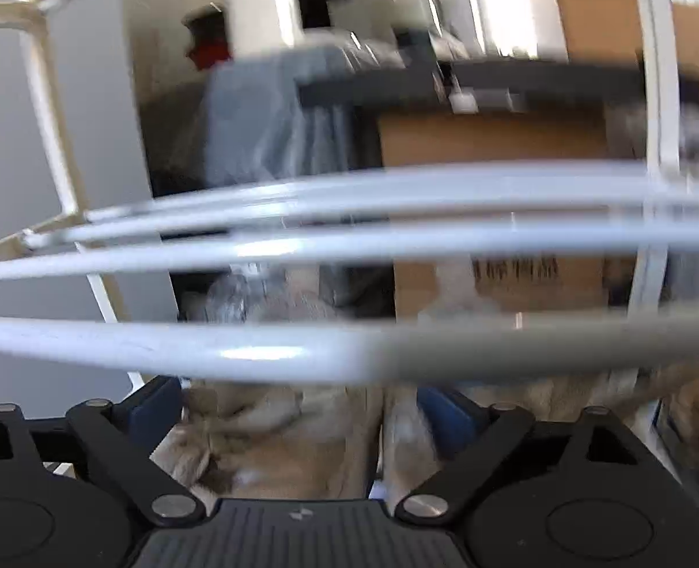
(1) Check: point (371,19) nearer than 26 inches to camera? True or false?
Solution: false
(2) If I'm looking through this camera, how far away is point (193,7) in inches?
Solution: 39.2 inches
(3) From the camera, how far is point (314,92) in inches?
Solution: 16.8 inches
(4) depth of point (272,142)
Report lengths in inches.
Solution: 21.4 inches
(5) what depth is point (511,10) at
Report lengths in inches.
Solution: 82.7 inches
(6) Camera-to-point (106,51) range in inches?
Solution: 15.8 inches
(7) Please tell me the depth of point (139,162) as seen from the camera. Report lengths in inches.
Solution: 18.5 inches
